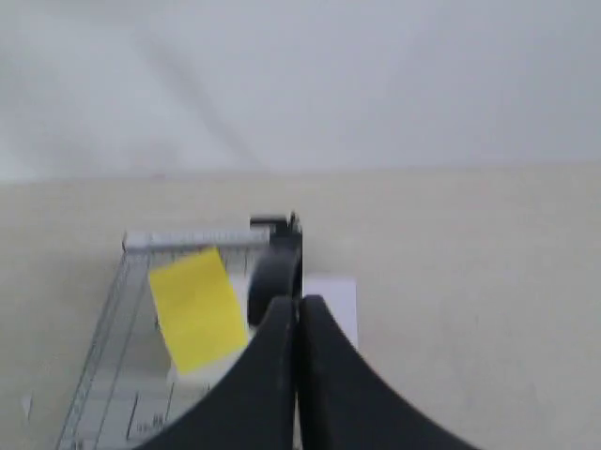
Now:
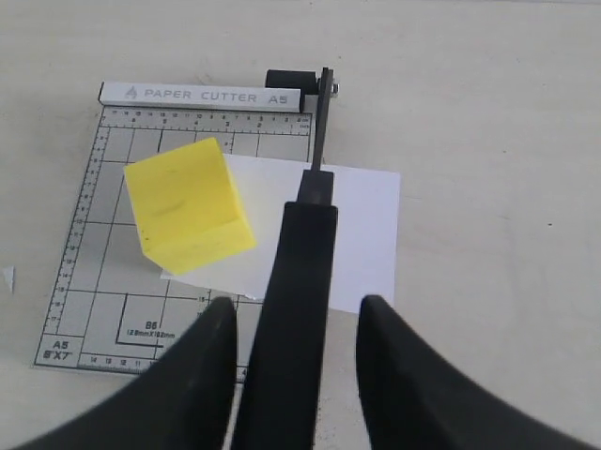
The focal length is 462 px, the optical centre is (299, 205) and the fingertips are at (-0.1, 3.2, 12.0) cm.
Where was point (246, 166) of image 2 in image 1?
[237, 284]
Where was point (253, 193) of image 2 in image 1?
[243, 302]
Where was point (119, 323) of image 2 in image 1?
[130, 423]
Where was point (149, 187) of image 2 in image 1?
[168, 286]
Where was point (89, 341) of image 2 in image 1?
[102, 440]
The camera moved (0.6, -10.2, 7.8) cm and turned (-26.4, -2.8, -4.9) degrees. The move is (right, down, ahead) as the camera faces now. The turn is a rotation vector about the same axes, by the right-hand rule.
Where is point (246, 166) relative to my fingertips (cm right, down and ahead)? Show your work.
In image 1: (237, 284)
Lens distortion: small
Corrected for the turn = (237, 284) rotated by (26.4, 2.8, 4.9) degrees = (261, 62)
Shift in y = 62 − 166 = -104 px
Pixels from centre = 62 − 205 = -143 px
Depth = (focal length × move down − pixels from centre × move ahead) ÷ shift = (462 × (-10.2) − (-143) × 7.8) ÷ (-104) = (-4712.4 − (-1115.4)) ÷ (-104) = -3597 ÷ (-104) = 34.6 cm
Right of the camera = (x − centre x) × depth ÷ focal length = (246 − 299) × 34.6 ÷ 462 = -4.0 cm
Down from the camera = (y − centre y) × depth ÷ focal length = (166 − 205) × 34.6 ÷ 462 = -2.9 cm
From the fingertips = (right, down, depth) − fingertips = (-4.0, -2.9, 34.6) − (-0.1, 3.2, 12.0) = (-3.9, -6.1, 22.6) cm
Between the fingers? no
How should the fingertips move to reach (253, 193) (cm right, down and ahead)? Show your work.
In image 1: (243, 302)
Lens distortion: small
Corrected for the turn = (243, 302) rotated by (26.4, 2.8, 4.9) degrees = (267, 81)
Shift in y = 81 − 193 = -112 px
Pixels from centre = 81 − 205 = -124 px
Depth = (focal length × move down − pixels from centre × move ahead) ÷ shift = (462 × (-10.2) − (-124) × 7.8) ÷ (-112) = (-4712.4 − (-967.2)) ÷ (-112) = -3745.2 ÷ (-112) = 33.4 cm
Right of the camera = (x − centre x) × depth ÷ focal length = (253 − 299) × 33.4 ÷ 462 = -3.3 cm
Down from the camera = (y − centre y) × depth ÷ focal length = (193 − 205) × 33.4 ÷ 462 = -0.9 cm
From the fingertips = (right, down, depth) − fingertips = (-3.3, -0.9, 33.4) − (-0.1, 3.2, 12.0) = (-3.2, -4.1, 21.4) cm
Between the fingers? no
